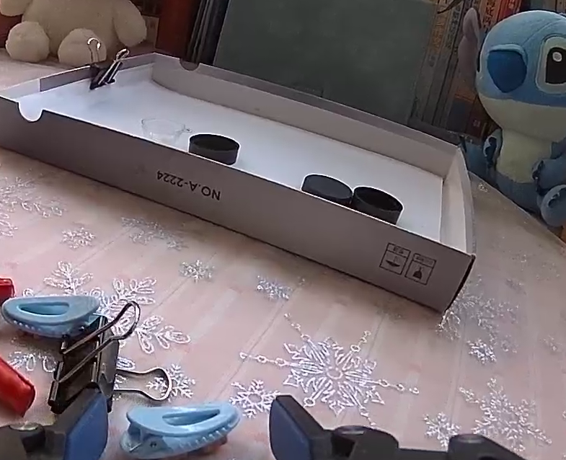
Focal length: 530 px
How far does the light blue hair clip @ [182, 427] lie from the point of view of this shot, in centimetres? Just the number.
15.4

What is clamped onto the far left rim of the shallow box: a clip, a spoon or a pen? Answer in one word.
Clip

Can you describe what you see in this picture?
A shallow white cardboard box holding black round caps sits on a pink snowflake-patterned tablecloth, with light blue hair clips and a black binder clip in front and plush toys behind.

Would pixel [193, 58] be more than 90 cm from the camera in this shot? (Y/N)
N

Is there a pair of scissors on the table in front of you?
No, there are no scissors in view.

